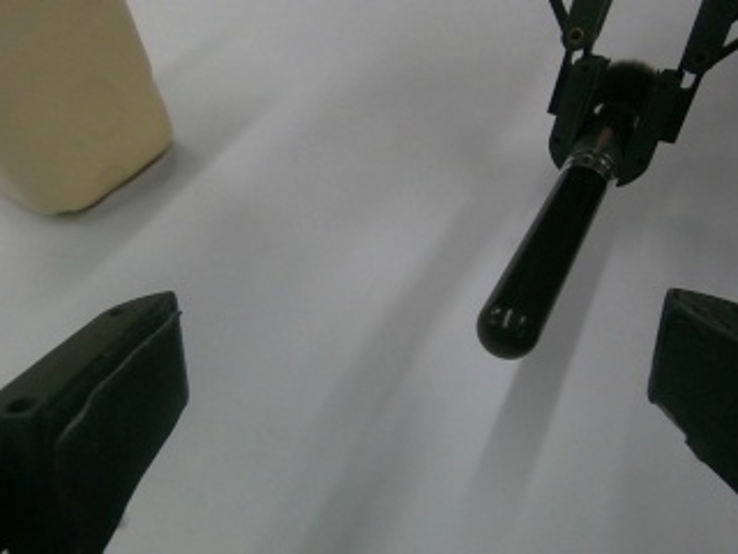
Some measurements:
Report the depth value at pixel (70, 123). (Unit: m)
0.208 m
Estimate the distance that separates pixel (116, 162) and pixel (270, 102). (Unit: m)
0.097 m
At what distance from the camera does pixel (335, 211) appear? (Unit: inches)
9.6 in
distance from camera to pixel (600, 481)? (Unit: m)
0.171 m
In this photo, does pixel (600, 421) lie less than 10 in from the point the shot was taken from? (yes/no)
Yes
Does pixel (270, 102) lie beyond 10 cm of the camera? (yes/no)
Yes
